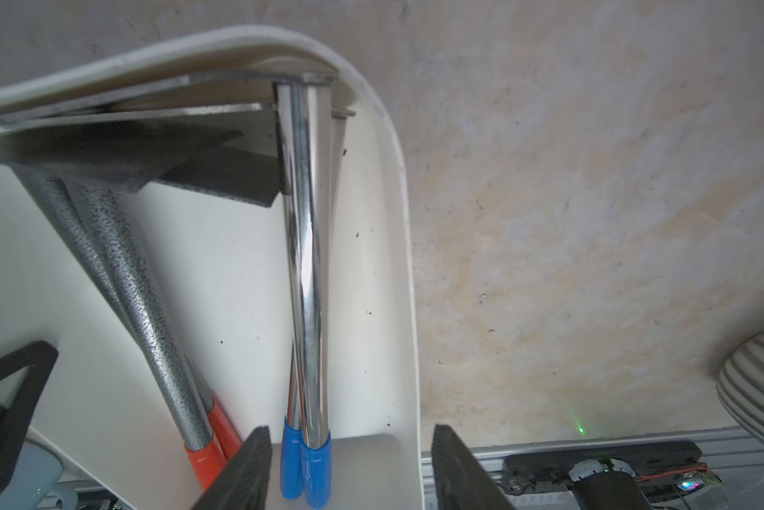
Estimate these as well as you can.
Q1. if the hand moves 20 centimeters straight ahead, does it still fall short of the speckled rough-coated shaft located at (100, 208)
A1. nope

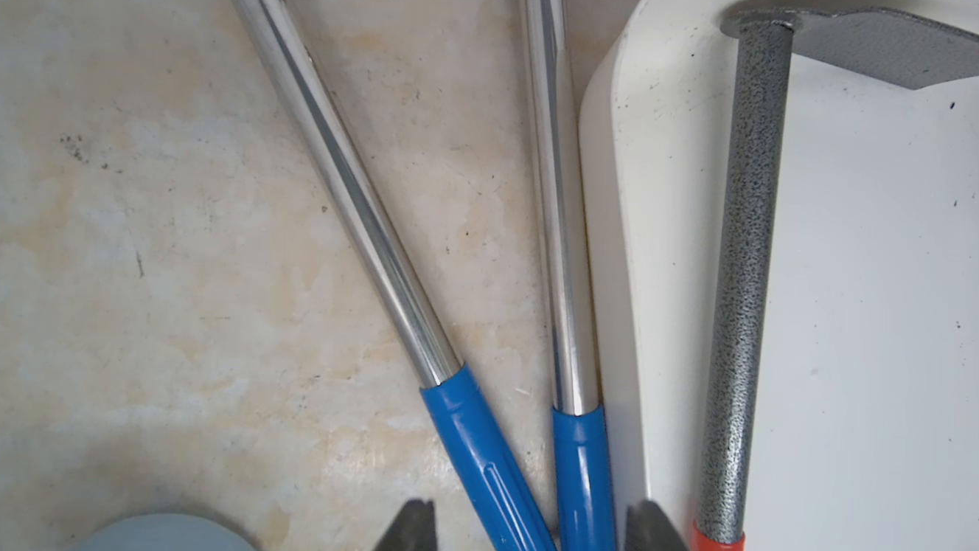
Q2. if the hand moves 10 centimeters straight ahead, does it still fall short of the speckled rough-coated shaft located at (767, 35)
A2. yep

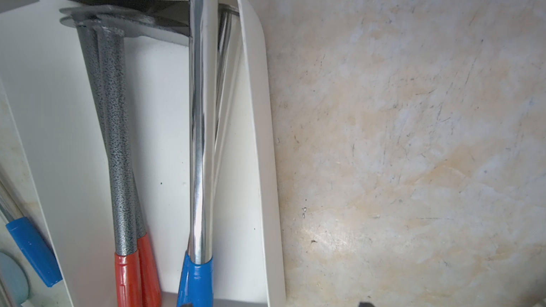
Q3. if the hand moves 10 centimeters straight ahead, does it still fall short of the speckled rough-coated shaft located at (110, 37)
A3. yep

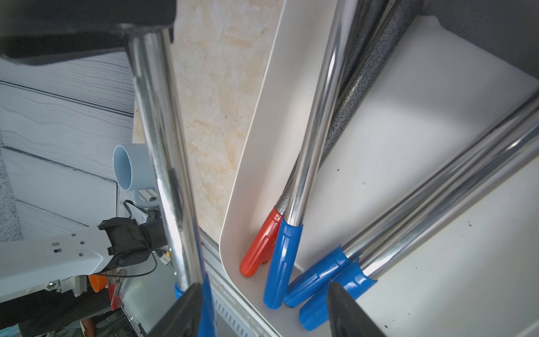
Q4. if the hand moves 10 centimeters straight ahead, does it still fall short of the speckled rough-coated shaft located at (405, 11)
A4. yep

